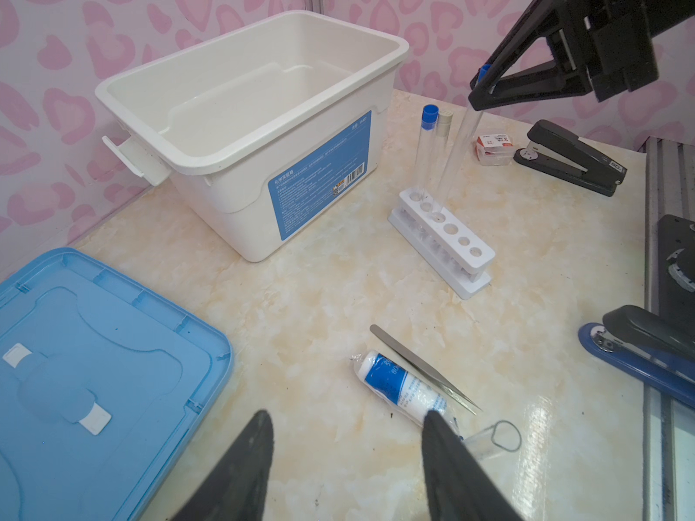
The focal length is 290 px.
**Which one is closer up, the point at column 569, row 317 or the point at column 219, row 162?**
the point at column 219, row 162

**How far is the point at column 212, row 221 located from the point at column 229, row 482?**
34.5 cm

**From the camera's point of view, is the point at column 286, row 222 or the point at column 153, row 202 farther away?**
the point at column 153, row 202

